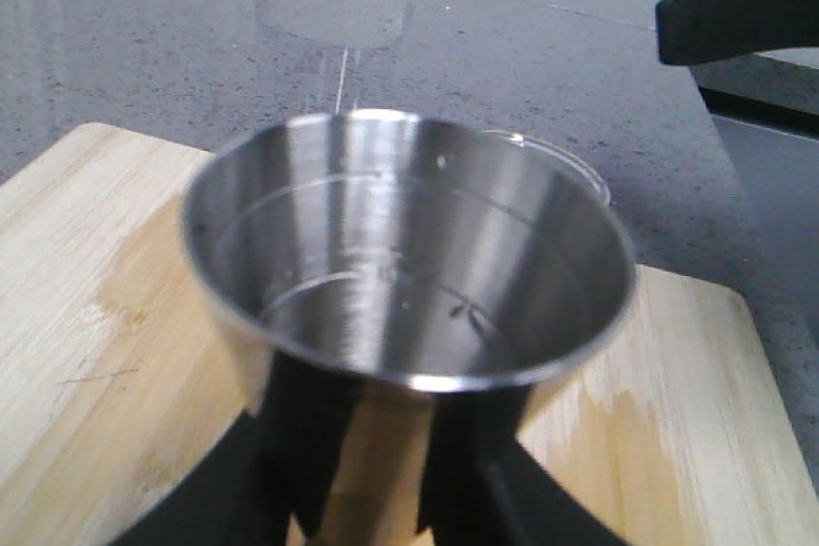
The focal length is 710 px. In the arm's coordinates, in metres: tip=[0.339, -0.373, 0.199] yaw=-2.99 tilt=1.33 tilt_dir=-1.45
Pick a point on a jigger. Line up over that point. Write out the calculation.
Jigger: at (401, 269)
Going straight down, the gripper lands at: (366, 431)
Gap right in the image ≈ -0.001 m
Gap up in the image ≈ 0.002 m
Image right, in the arm's axes = (cos(yaw), sin(yaw)) = (cos(-2.99), sin(-2.99)) = (-0.989, -0.151)
Image up, in the arm's axes = (-sin(yaw), cos(yaw)) = (0.151, -0.989)
Move = gap right × image right + gap up × image up = -0.001 × (-0.989, -0.151) + 0.002 × (0.151, -0.989) = (0.001, -0.002) m
Target = tip + move = (0.339, -0.373) + (0.001, -0.002) = (0.340, -0.375) m
Distance to move = √(0.001² + (-0.002)²) = 0.002 m
Lined up before the move (within 0.02 m)? 0.002 < 0.02, so yes
